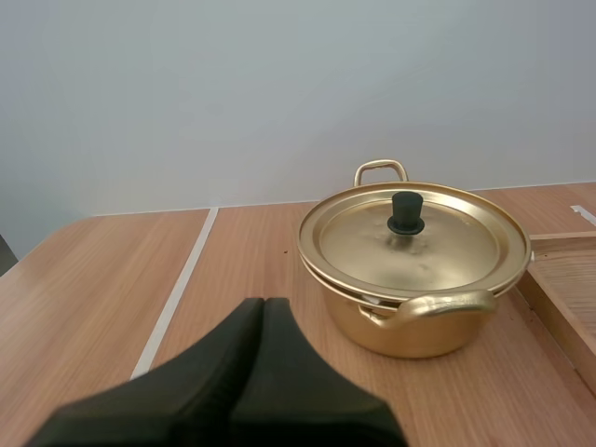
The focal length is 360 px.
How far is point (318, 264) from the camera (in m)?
0.256
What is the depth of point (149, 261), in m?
0.405
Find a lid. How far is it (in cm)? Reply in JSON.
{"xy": [394, 241], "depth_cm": 26.6}
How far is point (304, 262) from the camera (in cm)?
26.4
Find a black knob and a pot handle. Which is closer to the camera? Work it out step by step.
Black knob: at (406, 223), depth: about 27.1 cm
Pot handle: at (479, 303), depth: about 18.5 cm
Compare the depths: 18.5 < 27.1
Closer: pot handle
